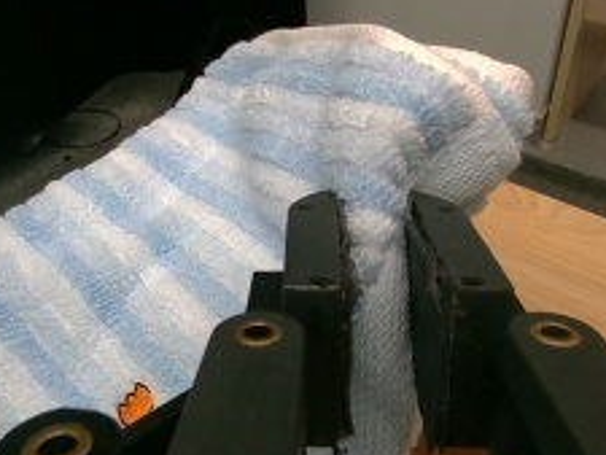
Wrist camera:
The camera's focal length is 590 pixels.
foreground pick, the spot at x=540, y=324 vs the spot at x=434, y=200 - the spot at x=540, y=324
the cloth seen at x=157, y=286 distance from viewpoint - 4.9 inches
depth to the spot at x=68, y=281 - 4.8 inches
